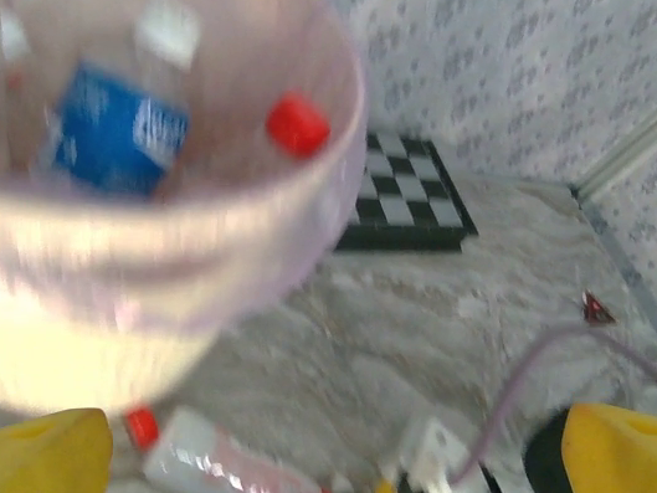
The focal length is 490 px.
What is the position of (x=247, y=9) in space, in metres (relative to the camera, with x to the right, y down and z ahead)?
(-0.054, -0.159, 0.327)

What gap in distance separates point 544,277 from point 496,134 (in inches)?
9.42

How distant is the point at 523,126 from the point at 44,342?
74.4 cm

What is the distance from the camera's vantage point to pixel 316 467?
0.431m

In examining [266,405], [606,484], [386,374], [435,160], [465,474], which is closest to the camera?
[606,484]

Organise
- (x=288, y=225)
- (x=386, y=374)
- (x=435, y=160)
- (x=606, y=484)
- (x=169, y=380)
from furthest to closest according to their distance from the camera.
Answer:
(x=435, y=160)
(x=386, y=374)
(x=169, y=380)
(x=288, y=225)
(x=606, y=484)

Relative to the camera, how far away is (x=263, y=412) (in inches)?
17.42

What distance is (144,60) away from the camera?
244mm

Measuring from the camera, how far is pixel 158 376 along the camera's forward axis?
326 mm

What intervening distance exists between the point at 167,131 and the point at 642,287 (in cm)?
88.3

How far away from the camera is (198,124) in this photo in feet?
1.267

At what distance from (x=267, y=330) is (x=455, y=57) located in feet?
1.403

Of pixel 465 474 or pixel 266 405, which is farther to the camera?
pixel 266 405

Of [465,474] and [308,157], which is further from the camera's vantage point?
[465,474]

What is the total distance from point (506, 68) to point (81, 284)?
2.153 ft

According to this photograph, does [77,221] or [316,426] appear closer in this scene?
[77,221]

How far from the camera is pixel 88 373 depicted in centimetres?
27.7

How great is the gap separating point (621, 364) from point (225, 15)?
0.670m

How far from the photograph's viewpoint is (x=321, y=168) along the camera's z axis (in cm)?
20.7

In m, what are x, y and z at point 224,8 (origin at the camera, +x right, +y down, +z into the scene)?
(-0.071, -0.163, 0.331)

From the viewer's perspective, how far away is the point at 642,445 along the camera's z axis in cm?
7.1

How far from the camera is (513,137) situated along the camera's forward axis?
2.616 ft

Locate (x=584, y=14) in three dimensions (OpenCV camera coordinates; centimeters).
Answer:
(32.9, -29.9, 62.3)
